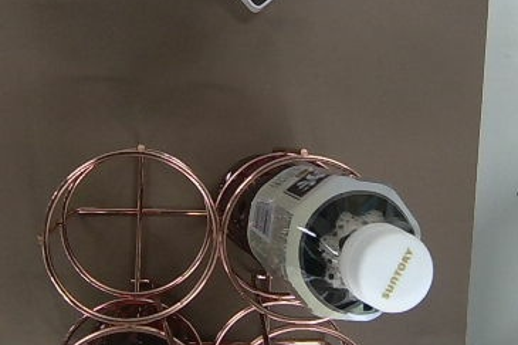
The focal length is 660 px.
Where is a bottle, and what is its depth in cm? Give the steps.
Position in the image: (337, 234)
Endpoints: (312, 309), (353, 178)
Span in pixels = sqrt((353 - 312)**2 + (309 - 178)**2) = 137 px
Physical span ~ 5.9 cm
Distance from the camera = focal length * physical span / span in pixels = 660 * 5.9 / 137 = 28.4 cm
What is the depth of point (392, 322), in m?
0.459
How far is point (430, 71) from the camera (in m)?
0.465
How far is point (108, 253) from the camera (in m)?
0.437
